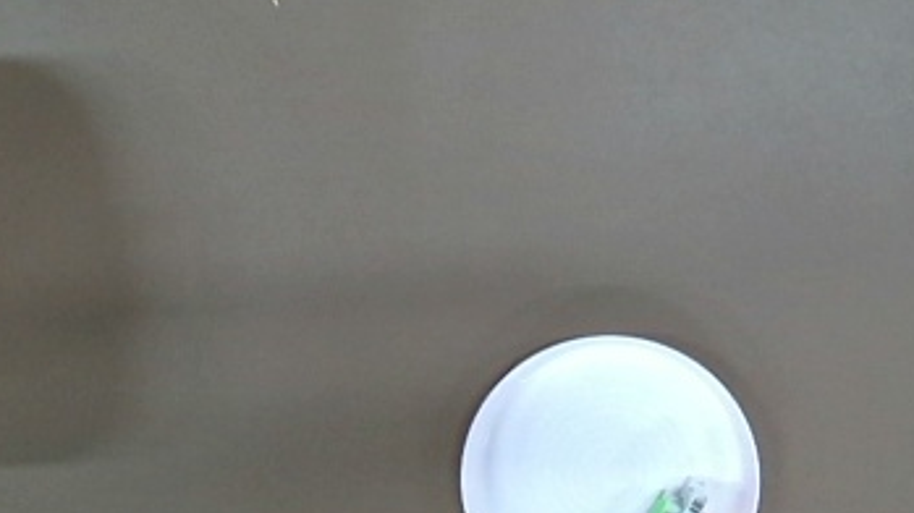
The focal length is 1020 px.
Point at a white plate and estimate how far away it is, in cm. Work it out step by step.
Location: (598, 425)
Opposite edges: (462, 480), (758, 480)
Size in pixels = 758 - 462 = 296 px
Actual size ≈ 18.4 cm
Depth = focal length × actual size / size in pixels = 1020 × 18.4 / 296 = 63.4 cm
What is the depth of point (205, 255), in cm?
63.0
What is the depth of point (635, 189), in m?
0.619
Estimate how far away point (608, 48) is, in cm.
61.0
